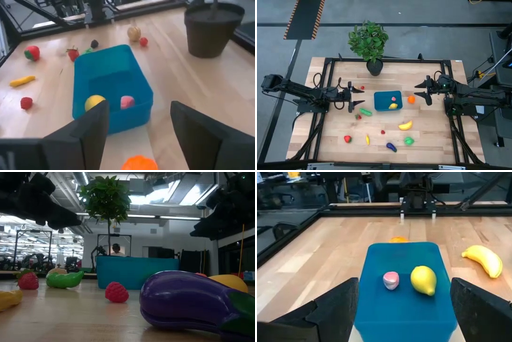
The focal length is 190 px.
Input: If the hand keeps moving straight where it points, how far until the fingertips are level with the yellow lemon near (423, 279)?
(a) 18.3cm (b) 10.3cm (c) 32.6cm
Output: a
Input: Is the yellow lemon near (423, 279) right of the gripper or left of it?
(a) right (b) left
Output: a
